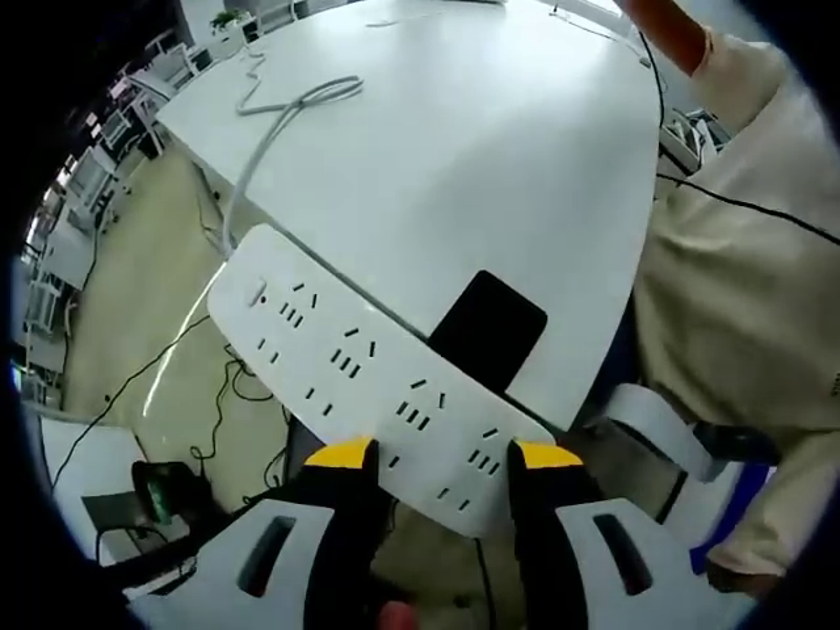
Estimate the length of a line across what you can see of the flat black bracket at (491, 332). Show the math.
Real size ≈ 4.9 cm
Edges: (453, 305), (525, 356)
Size in pixels = √((525 − 453)² + (356 − 305)²) = 88 px
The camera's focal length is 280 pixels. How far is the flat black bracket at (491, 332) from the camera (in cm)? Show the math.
Distance from the camera = focal length × real size / size in pixels = 280 × 4.9 / 88 = 15.6 cm
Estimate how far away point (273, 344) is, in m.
0.131
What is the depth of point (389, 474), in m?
0.117
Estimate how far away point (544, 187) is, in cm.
18.1
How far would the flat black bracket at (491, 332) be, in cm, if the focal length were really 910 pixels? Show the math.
Distance from the camera = focal length × real size / size in pixels = 910 × 4.9 / 88 = 50.7 cm
